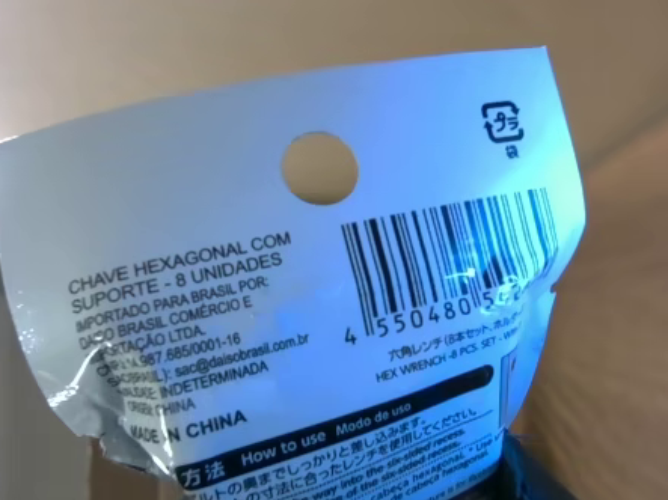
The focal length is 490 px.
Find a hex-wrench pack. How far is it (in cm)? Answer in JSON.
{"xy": [284, 286], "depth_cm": 6.2}
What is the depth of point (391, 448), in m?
0.068
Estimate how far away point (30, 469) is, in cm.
186.0
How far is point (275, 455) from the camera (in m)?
0.063
